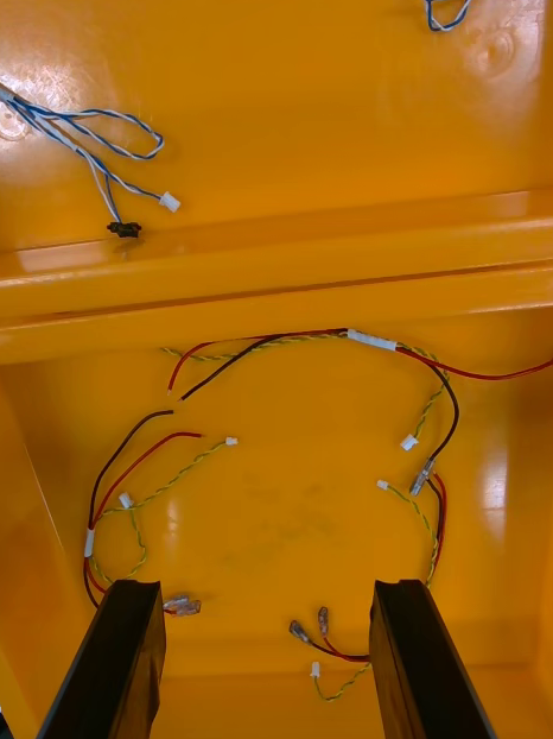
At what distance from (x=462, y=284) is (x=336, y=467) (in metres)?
0.14

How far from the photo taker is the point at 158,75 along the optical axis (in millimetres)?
195

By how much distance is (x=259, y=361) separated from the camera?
243 millimetres

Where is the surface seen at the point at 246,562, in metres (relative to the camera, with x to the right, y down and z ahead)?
(-0.019, 0.121, 0.293)

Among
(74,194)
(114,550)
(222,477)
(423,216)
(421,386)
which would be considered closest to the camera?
(423,216)

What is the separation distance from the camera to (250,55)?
0.19 meters

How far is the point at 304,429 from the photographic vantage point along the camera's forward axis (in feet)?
0.84

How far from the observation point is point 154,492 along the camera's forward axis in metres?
0.27

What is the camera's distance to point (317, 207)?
8.43 inches

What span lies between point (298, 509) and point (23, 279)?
191 millimetres

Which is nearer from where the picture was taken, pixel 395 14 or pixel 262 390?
pixel 395 14

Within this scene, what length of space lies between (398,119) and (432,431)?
156mm

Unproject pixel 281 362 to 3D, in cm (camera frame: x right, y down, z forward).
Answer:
(0.3, -0.3, 24.4)

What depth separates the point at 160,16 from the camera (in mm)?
186

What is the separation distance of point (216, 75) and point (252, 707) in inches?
14.75

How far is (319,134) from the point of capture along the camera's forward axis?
0.665 feet

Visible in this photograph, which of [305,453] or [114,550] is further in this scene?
[114,550]

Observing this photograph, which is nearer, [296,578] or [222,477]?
[222,477]

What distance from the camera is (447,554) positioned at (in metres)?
0.29

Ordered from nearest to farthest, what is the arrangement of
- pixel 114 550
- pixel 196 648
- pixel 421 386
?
pixel 421 386 → pixel 114 550 → pixel 196 648

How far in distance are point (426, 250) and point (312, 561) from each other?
0.21 meters

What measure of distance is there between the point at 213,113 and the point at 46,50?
0.239ft

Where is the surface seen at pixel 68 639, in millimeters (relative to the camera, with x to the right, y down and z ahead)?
(-134, 174, 297)
